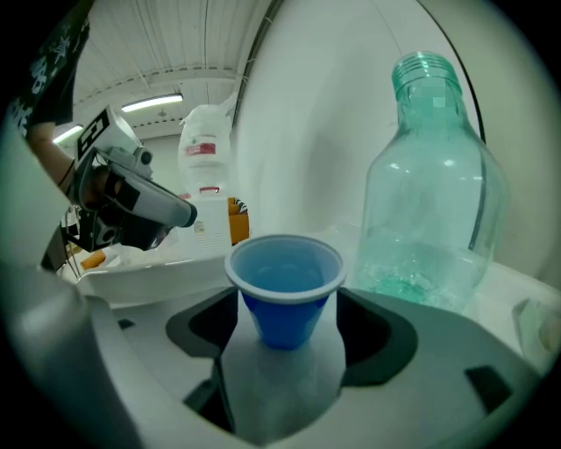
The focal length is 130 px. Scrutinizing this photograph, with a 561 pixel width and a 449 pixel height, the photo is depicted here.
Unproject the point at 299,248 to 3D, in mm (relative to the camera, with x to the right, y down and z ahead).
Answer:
(12, 20, 100)

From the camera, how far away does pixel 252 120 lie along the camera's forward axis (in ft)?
3.897

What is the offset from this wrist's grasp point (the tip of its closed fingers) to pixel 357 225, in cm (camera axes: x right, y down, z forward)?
(17.4, -4.5, 17.2)

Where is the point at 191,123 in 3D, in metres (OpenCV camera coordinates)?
(-0.469, -0.506, 0.501)

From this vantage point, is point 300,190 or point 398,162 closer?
point 398,162

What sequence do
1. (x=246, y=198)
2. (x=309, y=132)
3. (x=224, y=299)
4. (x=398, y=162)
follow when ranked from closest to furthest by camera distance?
(x=224, y=299) → (x=398, y=162) → (x=309, y=132) → (x=246, y=198)

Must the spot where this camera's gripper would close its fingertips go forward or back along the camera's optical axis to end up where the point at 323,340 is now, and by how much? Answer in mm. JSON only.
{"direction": "back", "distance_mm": 21}

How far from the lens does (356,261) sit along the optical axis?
20.1 centimetres

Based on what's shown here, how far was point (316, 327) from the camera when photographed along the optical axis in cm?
9.8

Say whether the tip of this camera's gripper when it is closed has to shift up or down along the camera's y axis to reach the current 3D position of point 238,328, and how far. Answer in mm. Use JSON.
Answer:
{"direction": "down", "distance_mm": 42}

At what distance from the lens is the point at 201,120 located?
0.505 metres

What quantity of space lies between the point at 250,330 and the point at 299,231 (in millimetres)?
452

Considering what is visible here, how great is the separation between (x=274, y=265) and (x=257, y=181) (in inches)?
45.18

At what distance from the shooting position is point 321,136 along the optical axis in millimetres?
347

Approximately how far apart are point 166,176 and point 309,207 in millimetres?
4337

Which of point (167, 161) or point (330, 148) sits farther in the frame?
point (167, 161)

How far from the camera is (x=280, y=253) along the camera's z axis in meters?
0.101

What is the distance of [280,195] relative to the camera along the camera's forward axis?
0.690 m

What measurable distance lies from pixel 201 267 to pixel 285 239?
12.8cm

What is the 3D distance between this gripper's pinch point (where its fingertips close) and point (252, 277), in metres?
0.024

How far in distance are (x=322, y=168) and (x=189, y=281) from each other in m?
0.401

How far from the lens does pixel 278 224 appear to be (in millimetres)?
755

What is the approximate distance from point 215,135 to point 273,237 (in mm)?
738

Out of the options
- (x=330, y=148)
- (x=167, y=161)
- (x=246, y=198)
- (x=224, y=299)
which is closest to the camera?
(x=224, y=299)

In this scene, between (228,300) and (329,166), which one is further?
(329,166)

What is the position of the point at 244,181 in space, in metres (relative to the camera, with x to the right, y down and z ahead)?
(-0.600, -0.613, 1.926)

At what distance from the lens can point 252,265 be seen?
0.098 meters
